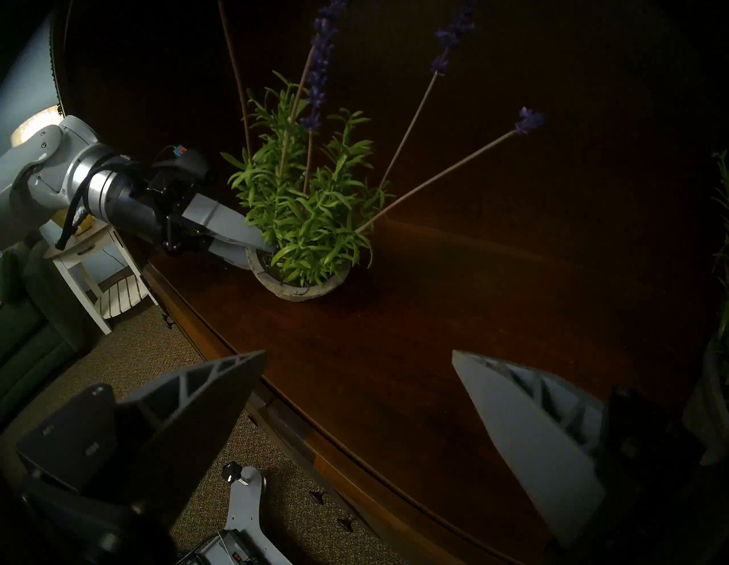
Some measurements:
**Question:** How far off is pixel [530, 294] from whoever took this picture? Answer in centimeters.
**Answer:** Roughly 25.6 centimeters.

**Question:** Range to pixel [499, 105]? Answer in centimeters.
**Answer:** Roughly 24.6 centimeters.

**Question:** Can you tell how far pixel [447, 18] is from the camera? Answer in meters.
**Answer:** Roughly 0.224 meters.

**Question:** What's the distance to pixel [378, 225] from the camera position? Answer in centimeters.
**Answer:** Roughly 41.5 centimeters.

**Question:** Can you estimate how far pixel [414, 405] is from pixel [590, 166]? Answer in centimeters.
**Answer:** Roughly 26.4 centimeters.

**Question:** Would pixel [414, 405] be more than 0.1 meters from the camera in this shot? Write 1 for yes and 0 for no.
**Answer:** 1

